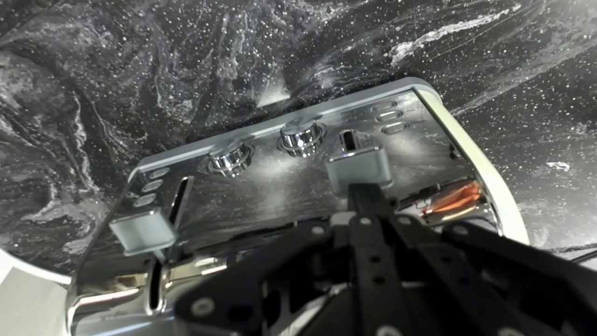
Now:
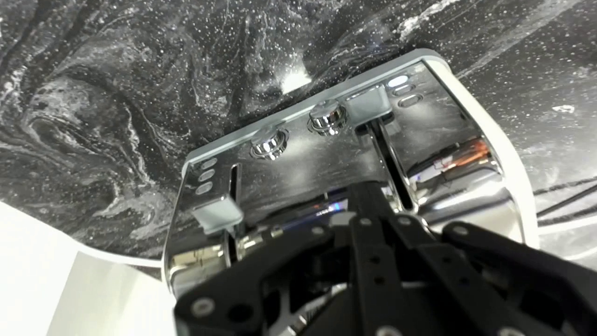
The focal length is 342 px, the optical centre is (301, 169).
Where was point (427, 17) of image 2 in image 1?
[422, 45]
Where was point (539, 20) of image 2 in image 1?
[540, 65]
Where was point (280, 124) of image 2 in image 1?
[248, 138]
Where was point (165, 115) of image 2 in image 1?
[119, 113]
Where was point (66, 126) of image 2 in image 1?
[2, 109]
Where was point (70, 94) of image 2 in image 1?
[11, 72]
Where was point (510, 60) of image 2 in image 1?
[506, 104]
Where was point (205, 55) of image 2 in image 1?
[174, 51]
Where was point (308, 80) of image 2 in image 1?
[287, 95]
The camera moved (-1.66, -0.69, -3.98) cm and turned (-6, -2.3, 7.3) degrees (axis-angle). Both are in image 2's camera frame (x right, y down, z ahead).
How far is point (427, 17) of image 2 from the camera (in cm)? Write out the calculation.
In image 1: (422, 45)
Lens distortion: small
With the camera's turn undone = (422, 45) rotated by (6, 2.3, -7.3) degrees = (424, -16)
Shift in y = -16 − 17 = -33 px
Pixels from centre = -16 − 169 = -185 px
Depth = (focal length × move down − pixels from centre × move ahead) / shift = (342 × (-0.69) − (-185) × (-3.98)) / (-33) = (-235.98 − 736.3) / (-33) = -972.28 / (-33) = 29.5 cm
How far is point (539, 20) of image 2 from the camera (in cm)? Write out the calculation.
In image 1: (540, 65)
Lens distortion: small
With the camera's turn undone = (540, 65) rotated by (6, 2.3, -7.3) degrees = (553, -13)
Shift in y = -13 − 20 = -33 px
Pixels from centre = -13 − 169 = -182 px
Depth = (focal length × move down − pixels from centre × move ahead) / shift = (342 × (-0.69) − (-182) × (-3.98)) / (-33) = (-235.98 − 724.36) / (-33) = -960.34 / (-33) = 29.1 cm
